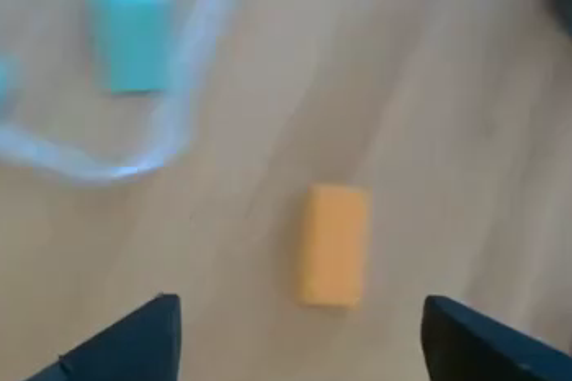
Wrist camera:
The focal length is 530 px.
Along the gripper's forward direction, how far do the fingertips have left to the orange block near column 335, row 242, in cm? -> Close to 16.3 centimetres.
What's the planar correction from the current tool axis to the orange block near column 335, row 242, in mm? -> You'd move 36 millimetres right and 45 millimetres down.
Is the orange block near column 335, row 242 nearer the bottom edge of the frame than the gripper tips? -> No.
